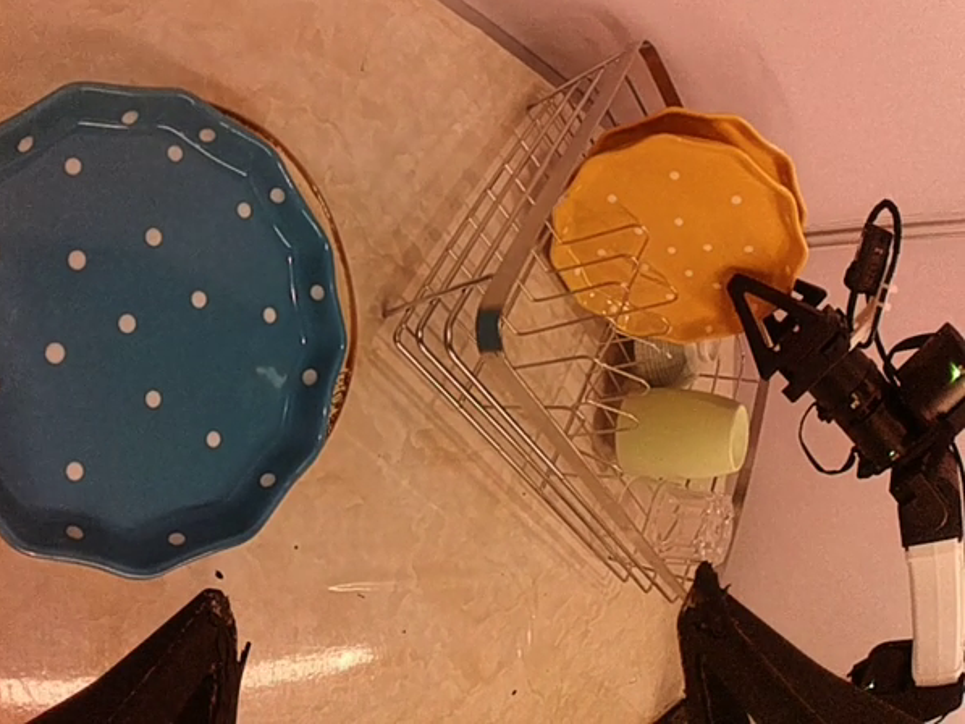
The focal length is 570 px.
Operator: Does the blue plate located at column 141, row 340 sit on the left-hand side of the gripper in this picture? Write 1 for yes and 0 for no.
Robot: 1
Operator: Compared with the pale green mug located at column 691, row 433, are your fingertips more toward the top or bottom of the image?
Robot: The fingertips are closer to the bottom edge than the pale green mug located at column 691, row 433.
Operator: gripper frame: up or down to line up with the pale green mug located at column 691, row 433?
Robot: Move the gripper down.
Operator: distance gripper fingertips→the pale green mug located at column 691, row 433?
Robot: 37.4cm from the fingertips.
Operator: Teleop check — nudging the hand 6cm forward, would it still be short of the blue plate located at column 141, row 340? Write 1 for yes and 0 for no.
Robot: 1
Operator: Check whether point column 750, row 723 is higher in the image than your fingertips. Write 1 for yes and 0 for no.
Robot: 0.
